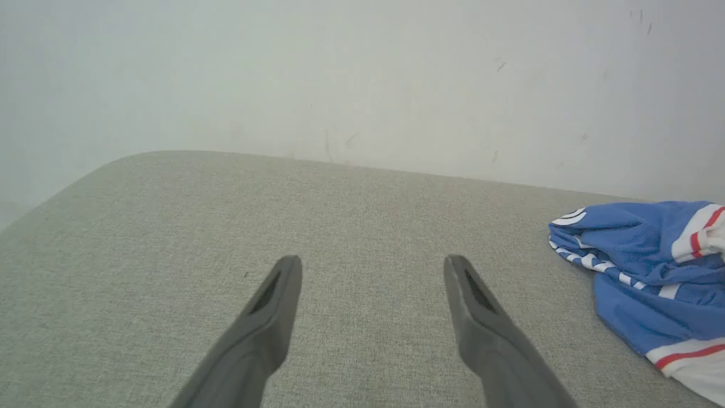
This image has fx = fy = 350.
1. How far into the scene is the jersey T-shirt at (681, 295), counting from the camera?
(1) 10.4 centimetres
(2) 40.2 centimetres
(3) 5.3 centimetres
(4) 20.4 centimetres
(4) 20.4 centimetres
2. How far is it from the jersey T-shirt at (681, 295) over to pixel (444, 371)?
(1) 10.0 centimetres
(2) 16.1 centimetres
(2) 16.1 centimetres
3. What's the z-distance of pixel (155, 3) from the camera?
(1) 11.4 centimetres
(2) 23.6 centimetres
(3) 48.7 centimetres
(3) 48.7 centimetres
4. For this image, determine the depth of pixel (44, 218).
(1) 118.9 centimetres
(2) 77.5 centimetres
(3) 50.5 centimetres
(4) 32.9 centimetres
(4) 32.9 centimetres
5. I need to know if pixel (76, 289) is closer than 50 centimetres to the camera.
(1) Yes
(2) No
(1) Yes
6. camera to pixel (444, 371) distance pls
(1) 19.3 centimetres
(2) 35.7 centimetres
(1) 19.3 centimetres
